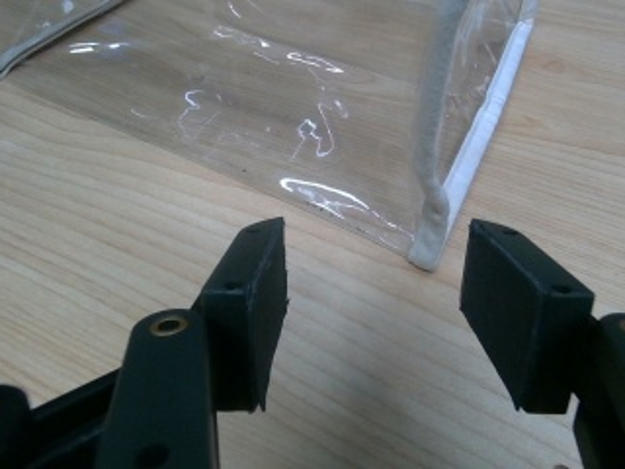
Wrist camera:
**Between the bag at (311, 108) and pixel (588, 212), which is nearer the lens?**
That's pixel (588, 212).

**What's the depth of pixel (100, 96) in this frame in inches?**
The depth is 8.6 in.

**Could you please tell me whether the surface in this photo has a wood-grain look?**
Yes, the surface has a light wood-grain look.

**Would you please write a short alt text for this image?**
A robot gripper's two black jaws are open above a light wood-grain surface, near a clear plastic item with pale edging.

**Give me the depth of pixel (219, 26). Measure in inches.**
It's about 10.3 in away.

**How far is pixel (541, 149) from where the picture was taken in inches?**
Looks like 7.7 in.

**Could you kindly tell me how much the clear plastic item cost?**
I'm sorry, but I can't tell what it cost from this photo.

